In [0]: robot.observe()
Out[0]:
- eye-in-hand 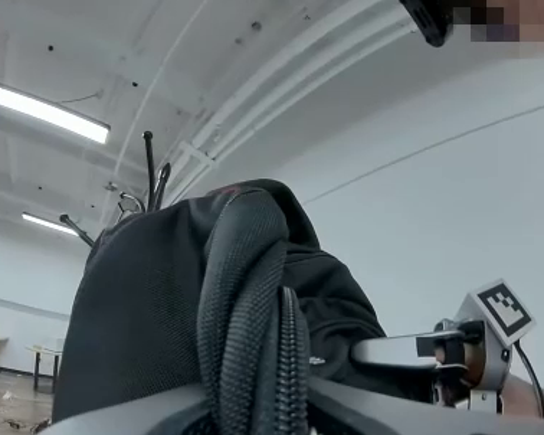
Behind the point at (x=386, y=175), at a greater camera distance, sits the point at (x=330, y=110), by 55.9 centimeters.
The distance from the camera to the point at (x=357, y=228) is 112.0 centimeters.
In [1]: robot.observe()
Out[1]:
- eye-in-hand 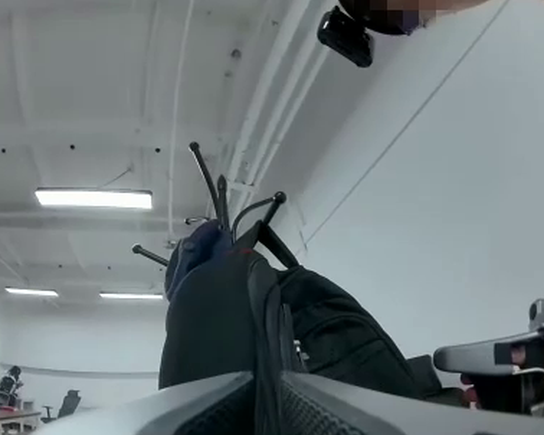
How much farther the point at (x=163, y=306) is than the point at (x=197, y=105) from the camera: 228.9 centimeters.
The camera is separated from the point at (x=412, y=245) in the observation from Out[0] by 88.7 centimeters.
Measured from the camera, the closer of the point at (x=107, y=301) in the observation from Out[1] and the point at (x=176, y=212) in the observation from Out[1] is the point at (x=176, y=212) in the observation from Out[1].
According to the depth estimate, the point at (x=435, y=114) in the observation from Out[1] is 90.7 centimeters from the camera.
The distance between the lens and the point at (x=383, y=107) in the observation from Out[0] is 132.7 centimeters.
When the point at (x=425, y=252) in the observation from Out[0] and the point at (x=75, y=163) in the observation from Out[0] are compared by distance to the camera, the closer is the point at (x=425, y=252) in the observation from Out[0].
